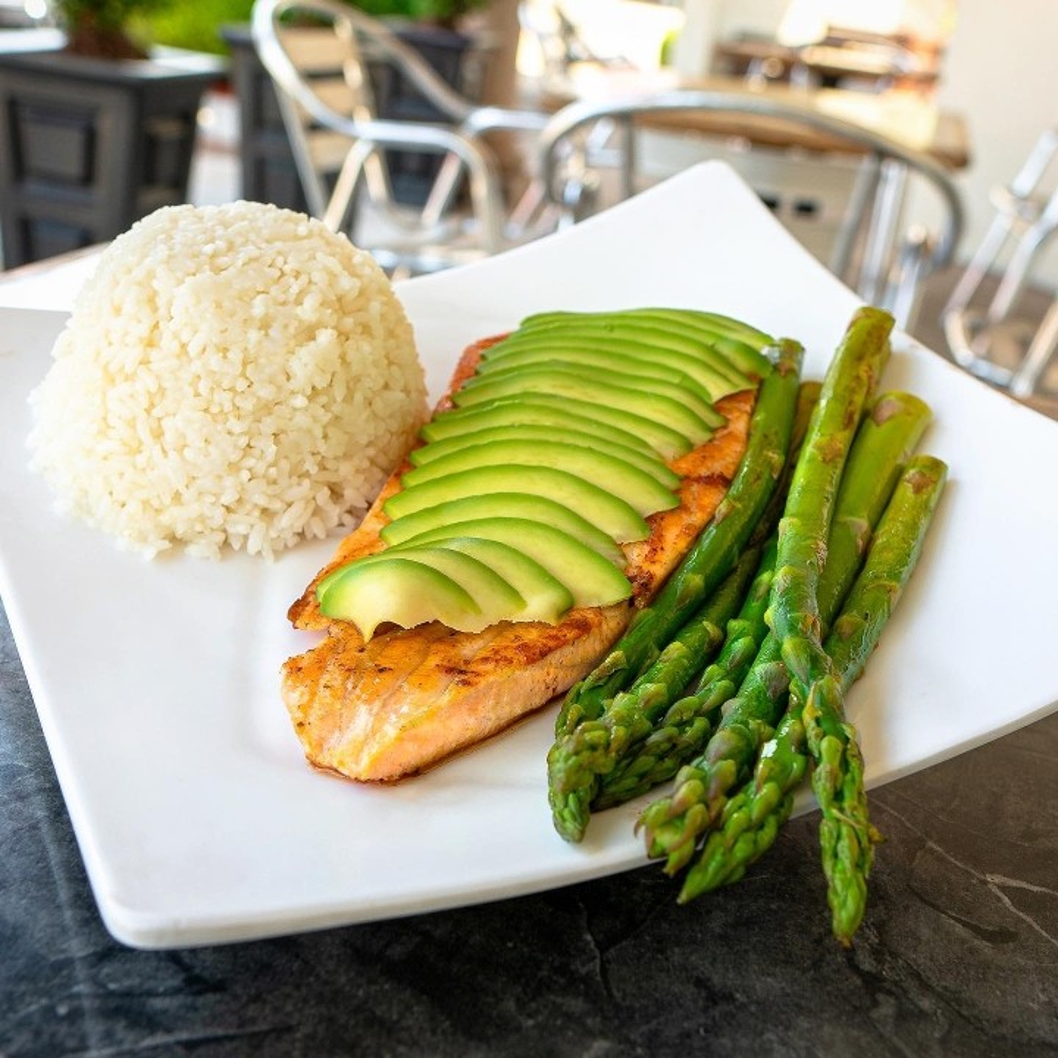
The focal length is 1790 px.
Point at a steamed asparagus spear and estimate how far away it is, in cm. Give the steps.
Position in the image: (770, 670)
Edge pixels: (669, 869), (916, 397)
Span in pixels = sqrt((916 - 669)^2 + (869 - 397)^2) = 533 px
Real span: about 12.1 cm
Depth = focal length * real span / span in pixels = 1790 * 12.1 / 533 = 40.6 cm
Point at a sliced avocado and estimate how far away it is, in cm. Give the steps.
Position in the image: (557, 459)
Edge pixels: (401, 476), (678, 497)
Span in pixels = sqrt((678 - 401)^2 + (497 - 476)^2) = 278 px
Real span: about 7.4 cm
Depth = focal length * real span / span in pixels = 1790 * 7.4 / 278 = 47.6 cm
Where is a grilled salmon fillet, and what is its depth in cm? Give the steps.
Position in the image: (476, 669)
Edge pixels: (304, 744), (745, 444)
Span in pixels = sqrt((745 - 304)^2 + (744 - 444)^2) = 533 px
Real span: about 12.5 cm
Depth = focal length * real span / span in pixels = 1790 * 12.5 / 533 = 42.0 cm
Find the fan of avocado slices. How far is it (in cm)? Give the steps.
Position in the image: (545, 468)
Edge pixels: (360, 631), (731, 318)
Span in pixels = sqrt((731 - 360)^2 + (631 - 318)^2) = 485 px
Real span: about 13.0 cm
Depth = focal length * real span / span in pixels = 1790 * 13.0 / 485 = 48.0 cm
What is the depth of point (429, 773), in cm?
40.3
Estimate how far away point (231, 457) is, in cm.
49.4
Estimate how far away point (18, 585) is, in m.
0.441
